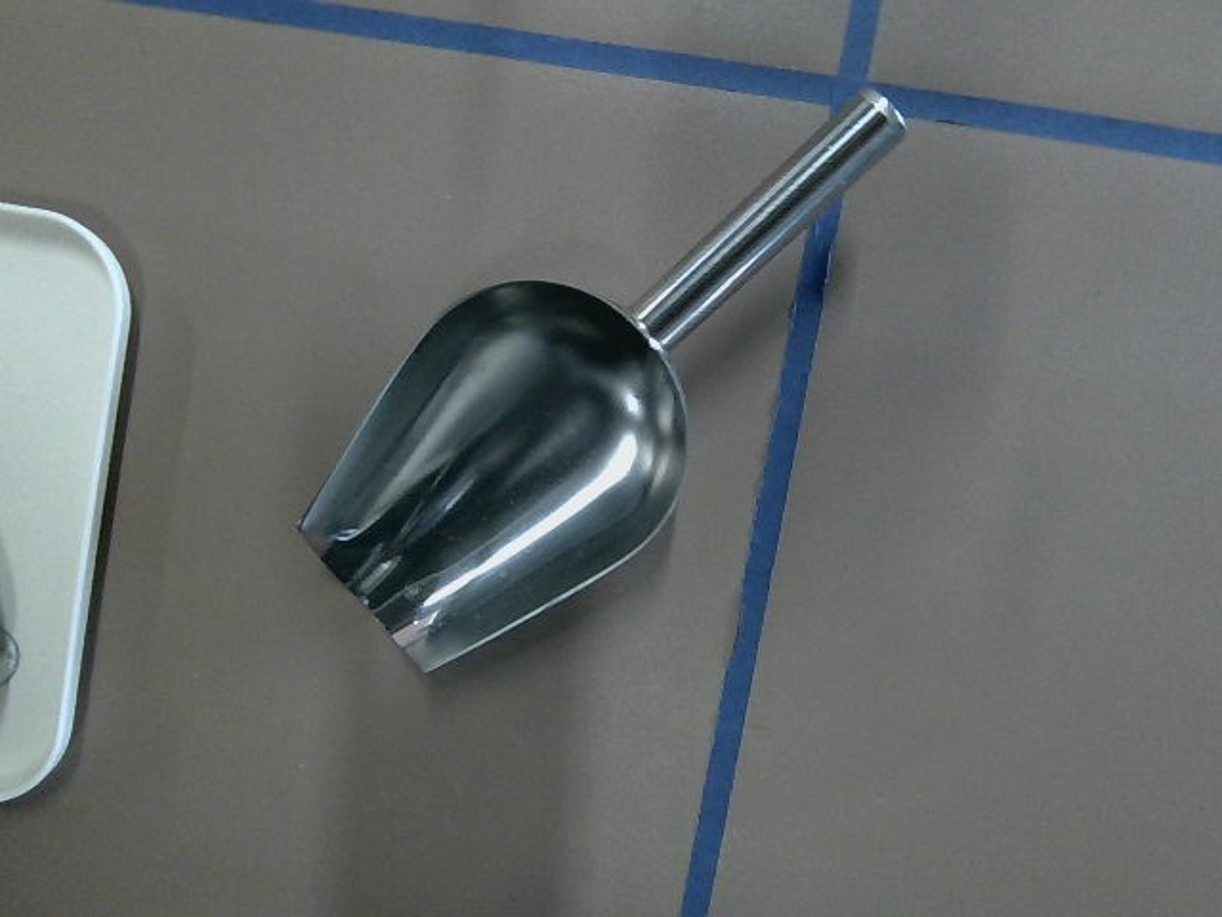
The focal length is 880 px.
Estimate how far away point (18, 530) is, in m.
0.301
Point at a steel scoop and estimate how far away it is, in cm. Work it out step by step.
Pixel: (505, 459)
Opposite edges: (350, 591), (902, 132)
Size in pixels = sqrt((902 - 350)^2 + (591 - 132)^2) = 718 px
True size ≈ 21.8 cm
Depth = focal length * true size / size in pixels = 880 * 21.8 / 718 = 26.7 cm
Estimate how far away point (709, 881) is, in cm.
30.9
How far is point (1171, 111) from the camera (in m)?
0.282
